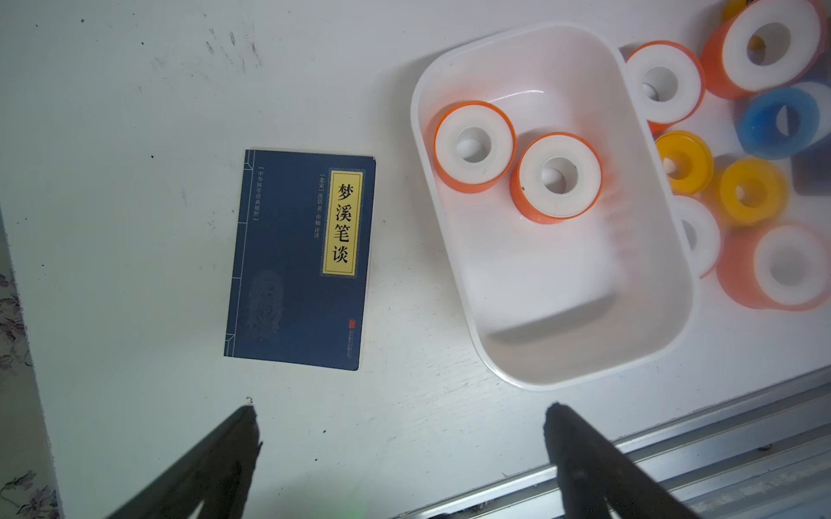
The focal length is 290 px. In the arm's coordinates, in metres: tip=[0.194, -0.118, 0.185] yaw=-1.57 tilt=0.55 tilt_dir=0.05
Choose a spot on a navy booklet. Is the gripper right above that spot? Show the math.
Navy booklet: at (301, 261)
Going straight down, the gripper lands at: (417, 331)
Gap right in the picture: about -0.107 m
Gap up in the picture: about 0.060 m
Picture right, in the arm's axes = (cos(yaw), sin(yaw)) = (cos(-1.57), sin(-1.57)) = (0.001, -1.000)
Picture up, in the arm's axes = (-sin(yaw), cos(yaw)) = (1.000, 0.001)
Move = gap right * picture right + gap up * picture up = -0.107 * (0.001, -1.000) + 0.060 * (1.000, 0.001) = (0.060, 0.107) m
Target = tip + move = (0.194, -0.118) + (0.060, 0.107) = (0.254, -0.011) m
Length of the move = sqrt(0.060^2 + 0.107^2) = 0.123 m
Lined up (within 0.02 m)? 0.123 >= 0.02, so no
